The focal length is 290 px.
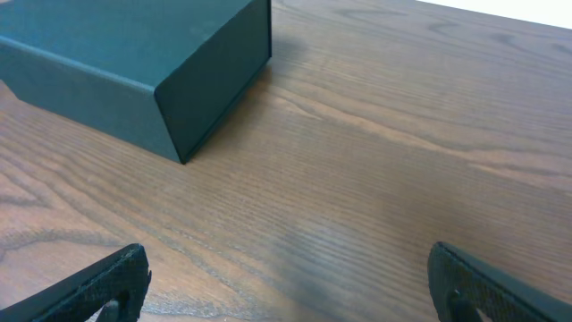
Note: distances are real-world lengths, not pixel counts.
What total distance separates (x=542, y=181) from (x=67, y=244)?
380 millimetres

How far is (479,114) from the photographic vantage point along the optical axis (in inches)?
11.83

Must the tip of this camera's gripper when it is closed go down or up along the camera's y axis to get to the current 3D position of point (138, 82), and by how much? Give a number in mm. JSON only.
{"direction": "up", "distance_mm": 86}

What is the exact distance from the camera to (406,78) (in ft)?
1.106

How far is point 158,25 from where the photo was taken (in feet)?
0.775

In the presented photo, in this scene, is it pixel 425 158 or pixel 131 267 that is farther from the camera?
pixel 425 158

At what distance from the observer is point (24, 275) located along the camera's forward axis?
0.616ft

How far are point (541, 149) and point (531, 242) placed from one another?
0.110 metres

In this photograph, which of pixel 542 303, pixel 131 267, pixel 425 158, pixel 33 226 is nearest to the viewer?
pixel 542 303

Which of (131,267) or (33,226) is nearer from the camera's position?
(131,267)

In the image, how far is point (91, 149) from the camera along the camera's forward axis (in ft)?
0.840

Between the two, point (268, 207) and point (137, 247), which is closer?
point (137, 247)

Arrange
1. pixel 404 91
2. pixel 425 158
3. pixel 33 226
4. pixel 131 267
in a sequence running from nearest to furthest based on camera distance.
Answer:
pixel 131 267, pixel 33 226, pixel 425 158, pixel 404 91

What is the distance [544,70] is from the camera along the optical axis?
0.356m

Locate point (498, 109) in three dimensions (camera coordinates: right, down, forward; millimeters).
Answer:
(229, -53, 306)

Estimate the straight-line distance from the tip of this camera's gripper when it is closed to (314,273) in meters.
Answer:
0.110

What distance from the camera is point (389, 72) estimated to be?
1.124 ft

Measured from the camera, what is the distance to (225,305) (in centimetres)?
18.0

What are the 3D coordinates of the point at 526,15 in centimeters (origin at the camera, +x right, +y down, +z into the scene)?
(37.5, -22.1, 44.3)

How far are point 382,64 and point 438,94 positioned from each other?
74 mm

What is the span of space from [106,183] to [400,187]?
0.791 feet

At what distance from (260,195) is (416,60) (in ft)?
0.898

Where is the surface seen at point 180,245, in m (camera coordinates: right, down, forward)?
(-0.073, 0.060, 0.204)

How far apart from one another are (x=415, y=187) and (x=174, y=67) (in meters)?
0.209

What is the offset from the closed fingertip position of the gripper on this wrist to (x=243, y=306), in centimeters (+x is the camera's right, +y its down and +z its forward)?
(-2.5, 5.7, 8.5)

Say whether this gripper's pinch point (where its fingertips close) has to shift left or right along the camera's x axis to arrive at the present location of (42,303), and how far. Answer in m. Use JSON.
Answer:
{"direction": "left", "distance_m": 0.051}

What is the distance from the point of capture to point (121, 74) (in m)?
0.197
